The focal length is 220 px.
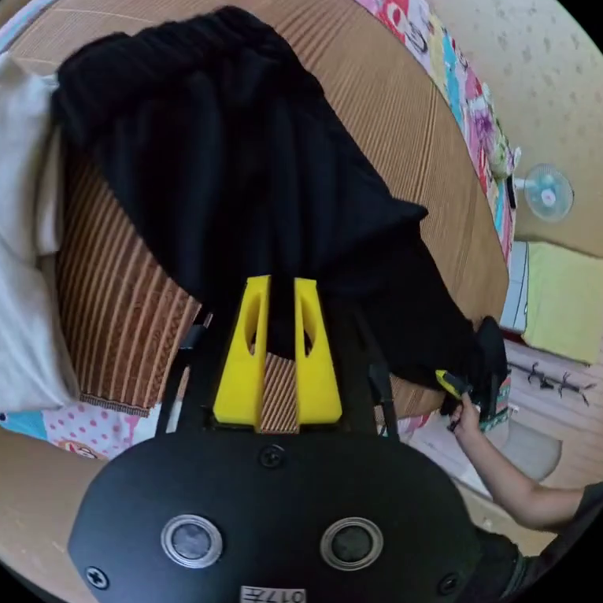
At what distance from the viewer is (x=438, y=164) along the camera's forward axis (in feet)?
1.316

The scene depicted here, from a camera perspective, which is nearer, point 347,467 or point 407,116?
point 347,467

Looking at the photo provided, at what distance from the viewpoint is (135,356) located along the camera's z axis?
19.3 centimetres

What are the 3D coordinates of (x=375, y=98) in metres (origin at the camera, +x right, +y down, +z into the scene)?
(0.135, -0.335, 0.265)

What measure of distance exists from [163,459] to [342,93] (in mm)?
404

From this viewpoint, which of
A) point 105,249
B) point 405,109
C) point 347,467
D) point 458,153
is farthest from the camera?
point 458,153

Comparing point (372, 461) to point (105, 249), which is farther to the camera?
point (105, 249)

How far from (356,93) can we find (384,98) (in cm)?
7.8

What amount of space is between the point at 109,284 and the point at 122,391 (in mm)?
125

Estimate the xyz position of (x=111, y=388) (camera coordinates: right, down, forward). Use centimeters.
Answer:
(-21.1, 10.4, 18.3)

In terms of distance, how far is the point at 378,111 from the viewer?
0.274m

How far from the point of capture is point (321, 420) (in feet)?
0.213

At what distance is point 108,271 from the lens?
0.528ft

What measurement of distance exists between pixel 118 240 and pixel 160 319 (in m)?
0.091

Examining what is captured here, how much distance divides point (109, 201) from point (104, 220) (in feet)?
0.061

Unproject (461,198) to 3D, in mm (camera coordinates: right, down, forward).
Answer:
(463, -277, 498)

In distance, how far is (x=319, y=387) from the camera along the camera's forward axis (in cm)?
7.3

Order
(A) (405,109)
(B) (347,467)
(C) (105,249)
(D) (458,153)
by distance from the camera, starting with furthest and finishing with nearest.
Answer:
(D) (458,153) → (A) (405,109) → (C) (105,249) → (B) (347,467)

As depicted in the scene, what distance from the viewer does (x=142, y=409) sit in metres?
0.209

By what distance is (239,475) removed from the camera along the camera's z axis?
44 mm

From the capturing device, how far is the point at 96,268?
154mm

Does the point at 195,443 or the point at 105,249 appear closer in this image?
the point at 195,443

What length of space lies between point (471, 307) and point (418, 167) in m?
0.613
